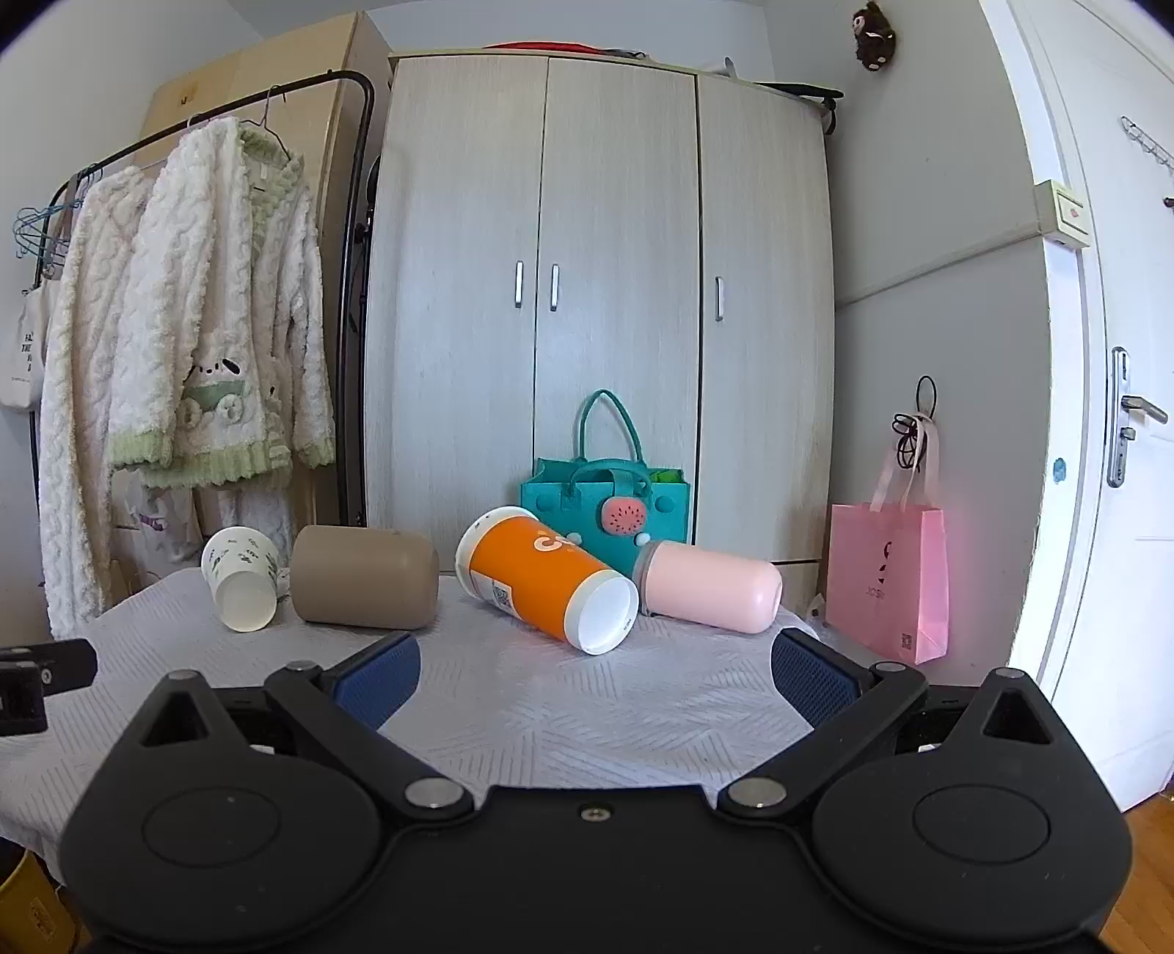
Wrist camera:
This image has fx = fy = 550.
| the orange cup span across (inches) | 3 |
| Euclidean distance the pink paper bag at column 890, row 580 to the orange cup at column 541, row 569 (inches) | 30 |
